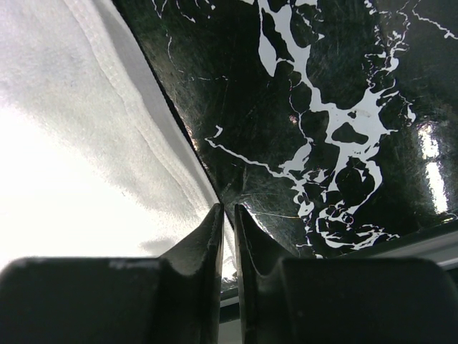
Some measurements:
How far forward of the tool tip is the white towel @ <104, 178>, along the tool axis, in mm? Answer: ~12 millimetres
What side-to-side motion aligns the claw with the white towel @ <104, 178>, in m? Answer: left by 0.065 metres
